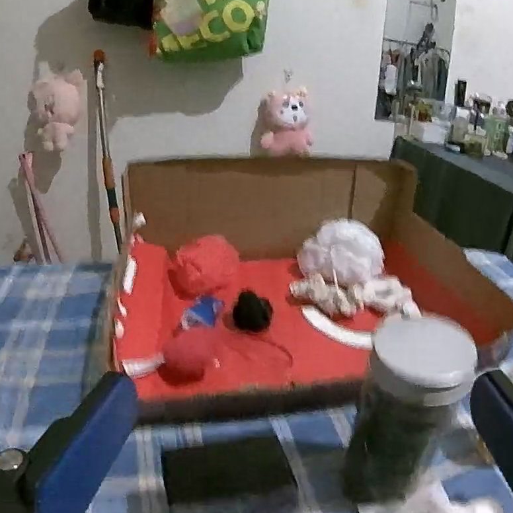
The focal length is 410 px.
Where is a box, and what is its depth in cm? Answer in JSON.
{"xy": [461, 273], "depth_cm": 42.3}
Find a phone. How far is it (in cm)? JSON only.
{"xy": [227, 468], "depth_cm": 19.0}
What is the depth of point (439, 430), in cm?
20.0
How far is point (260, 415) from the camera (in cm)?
30.0
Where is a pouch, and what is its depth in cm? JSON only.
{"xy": [201, 313], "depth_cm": 36.7}
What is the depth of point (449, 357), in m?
0.192
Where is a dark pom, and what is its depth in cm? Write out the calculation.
Position in the image: (253, 311)
Edge pixels: (233, 304), (271, 322)
Apparent size = √((271 - 233)² + (322 - 304)²) = 42 px
True size ≈ 4.0 cm
Depth = focal length × true size / apparent size = 410 × 4.0 / 42 = 39.0 cm
